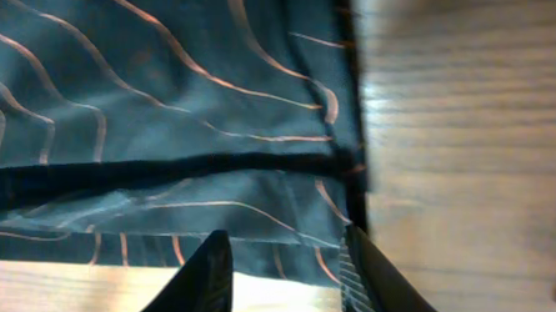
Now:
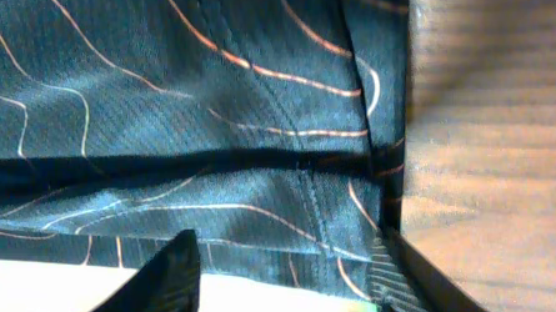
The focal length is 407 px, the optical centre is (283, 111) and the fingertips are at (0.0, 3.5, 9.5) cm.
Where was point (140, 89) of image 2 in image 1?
[148, 106]
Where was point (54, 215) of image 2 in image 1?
[71, 213]
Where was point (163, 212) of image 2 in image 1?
[165, 210]
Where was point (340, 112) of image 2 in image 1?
[307, 122]
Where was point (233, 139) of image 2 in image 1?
[223, 145]
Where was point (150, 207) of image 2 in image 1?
[154, 205]
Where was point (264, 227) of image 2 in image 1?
[251, 221]
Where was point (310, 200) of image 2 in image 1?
[288, 196]
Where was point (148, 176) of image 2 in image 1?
[152, 178]
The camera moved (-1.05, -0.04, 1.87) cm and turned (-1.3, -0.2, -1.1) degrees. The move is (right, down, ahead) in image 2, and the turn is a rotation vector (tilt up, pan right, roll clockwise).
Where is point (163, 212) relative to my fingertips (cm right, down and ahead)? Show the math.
Same point in image 1: (165, 210)
Lens distortion: small
With the camera's turn undone = (165, 210) rotated by (1.3, 0.2, 1.1) degrees = (165, 198)
Shift in y = 198 - 212 = -14 px
Pixels from centre = 198 - 111 = 87 px
Depth = (focal length * move down - pixels from centre * move ahead) / shift = (407 * (-0.04) - 87 * 1.87) / (-14) = (-16.28 - 162.69) / (-14) = -178.97 / (-14) = 12.8 cm
Right of the camera = (x - centre x) * depth / focal length = (163 - 283) * 12.8 / 407 = -3.8 cm
Down from the camera = (y - centre y) * depth / focal length = (212 - 111) * 12.8 / 407 = 3.2 cm
From the fingertips = (right, down, depth) - fingertips = (-3.8, 3.2, 12.8) - (0.0, 3.5, 9.5) = (-3.8, -0.3, 3.3) cm
Between the fingers? no
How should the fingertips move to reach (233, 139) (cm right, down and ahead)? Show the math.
Same point in image 1: (223, 145)
Lens distortion: small
With the camera's turn undone = (223, 145) rotated by (1.3, 0.2, 1.1) degrees = (224, 135)
Shift in x = 224 - 233 = -9 px, too small to triangulate
Depth: about 10.2 cm
Right of the camera = (x - centre x) * depth / focal length = (233 - 283) * 10.2 / 407 = -1.3 cm
Down from the camera = (y - centre y) * depth / focal length = (139 - 111) * 10.2 / 407 = 0.7 cm
From the fingertips = (right, down, depth) - fingertips = (-1.3, 0.7, 10.2) - (0.0, 3.5, 9.5) = (-1.3, -2.8, 0.7) cm
Between the fingers? no
